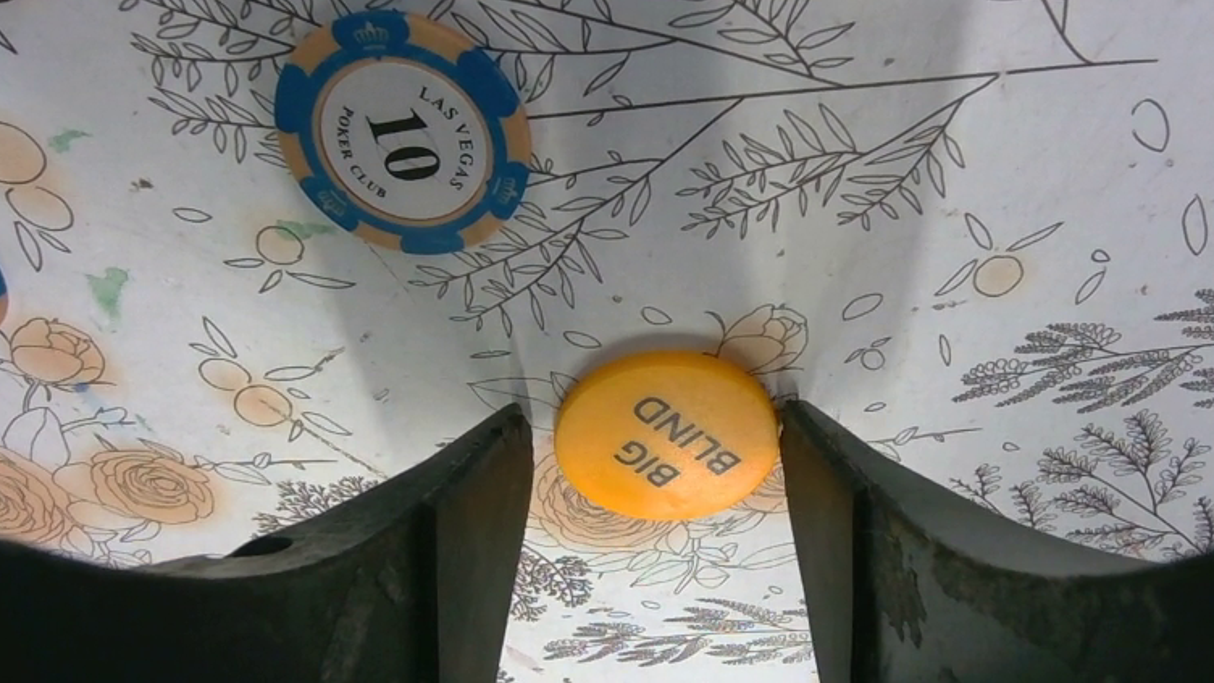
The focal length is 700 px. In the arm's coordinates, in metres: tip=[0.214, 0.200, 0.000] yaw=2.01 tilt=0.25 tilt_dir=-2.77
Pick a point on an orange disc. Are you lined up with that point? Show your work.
Orange disc: at (665, 436)
Spot straight below the gripper: (656, 418)
Offset right in the picture ≈ 0.001 m
Offset up in the picture ≈ 0.000 m
Picture right, in the arm's axes = (cos(yaw), sin(yaw)) = (cos(2.01), sin(2.01)) = (-0.425, 0.905)
Picture up, in the arm's axes = (-sin(yaw), cos(yaw)) = (-0.905, -0.425)
Move = offset right · picture right + offset up · picture up = 0.001 · (-0.425, 0.905) + 0.000 · (-0.905, -0.425) = (0.000, 0.001) m
New position = tip + move = (0.214, 0.200) + (0.000, 0.001) = (0.214, 0.201) m
Length of the move = √(0.000² + 0.001²) = 0.001 m
Lined up (within 0.02 m)? 0.001 < 0.02, so yes
